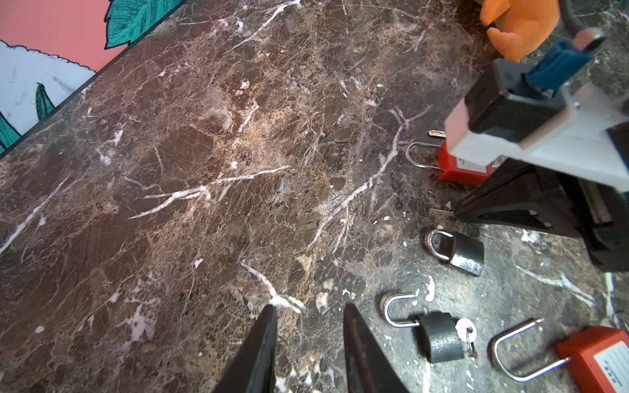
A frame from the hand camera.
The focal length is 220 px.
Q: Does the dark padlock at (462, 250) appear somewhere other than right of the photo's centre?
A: No.
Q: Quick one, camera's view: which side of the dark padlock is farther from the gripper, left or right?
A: Right.
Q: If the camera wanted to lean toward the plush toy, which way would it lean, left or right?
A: Right.
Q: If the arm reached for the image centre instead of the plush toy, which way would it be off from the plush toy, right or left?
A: Left.
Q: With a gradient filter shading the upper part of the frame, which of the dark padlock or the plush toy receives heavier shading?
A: The plush toy.
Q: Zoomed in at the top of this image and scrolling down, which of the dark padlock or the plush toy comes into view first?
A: The plush toy.
